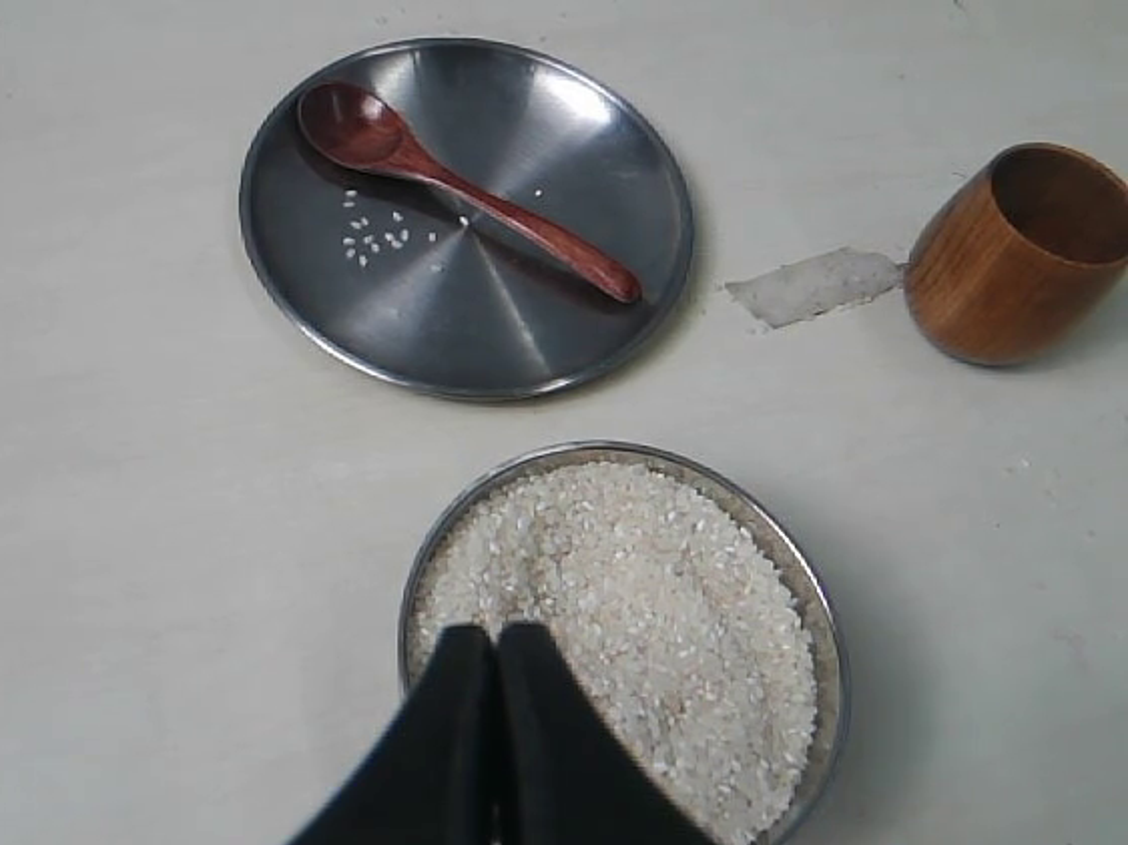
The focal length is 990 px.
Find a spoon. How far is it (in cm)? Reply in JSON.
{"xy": [350, 125], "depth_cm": 45.5}
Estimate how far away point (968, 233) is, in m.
0.41
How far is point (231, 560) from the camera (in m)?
0.36
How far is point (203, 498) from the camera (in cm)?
37.2
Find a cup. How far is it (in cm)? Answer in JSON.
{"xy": [1014, 261], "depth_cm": 39.8}
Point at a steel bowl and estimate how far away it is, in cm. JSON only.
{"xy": [733, 500], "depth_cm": 33.3}
